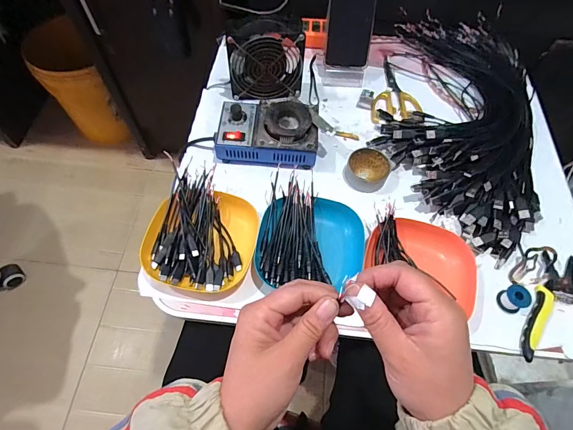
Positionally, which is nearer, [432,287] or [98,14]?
[432,287]

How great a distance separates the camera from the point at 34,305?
0.939 metres

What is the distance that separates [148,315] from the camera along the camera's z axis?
92.8 cm

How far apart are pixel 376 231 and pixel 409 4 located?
1.538 feet

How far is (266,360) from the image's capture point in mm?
246

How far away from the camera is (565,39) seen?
26.57 inches

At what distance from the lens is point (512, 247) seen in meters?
0.480

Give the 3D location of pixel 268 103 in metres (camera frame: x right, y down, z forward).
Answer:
(-0.027, -0.173, 0.555)

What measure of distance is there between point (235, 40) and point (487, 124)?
408 millimetres

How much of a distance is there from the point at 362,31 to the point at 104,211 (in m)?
0.856

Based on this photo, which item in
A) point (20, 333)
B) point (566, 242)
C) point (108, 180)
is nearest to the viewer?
point (566, 242)

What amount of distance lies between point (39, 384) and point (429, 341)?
960 millimetres

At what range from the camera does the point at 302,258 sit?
460mm

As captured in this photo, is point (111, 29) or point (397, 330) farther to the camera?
point (111, 29)

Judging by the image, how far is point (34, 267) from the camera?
38.48 inches

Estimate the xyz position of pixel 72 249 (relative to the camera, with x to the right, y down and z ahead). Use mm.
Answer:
(-609, 99, 1016)

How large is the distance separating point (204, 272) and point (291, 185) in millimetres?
163

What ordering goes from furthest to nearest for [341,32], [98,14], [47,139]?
[47,139]
[98,14]
[341,32]

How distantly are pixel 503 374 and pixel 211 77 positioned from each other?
3.153ft

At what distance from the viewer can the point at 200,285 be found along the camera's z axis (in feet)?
1.437

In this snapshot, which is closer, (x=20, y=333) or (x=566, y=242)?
(x=566, y=242)

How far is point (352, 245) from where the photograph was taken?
470 millimetres

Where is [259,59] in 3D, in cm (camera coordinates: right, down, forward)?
(-4.1, -24.1, 55.8)
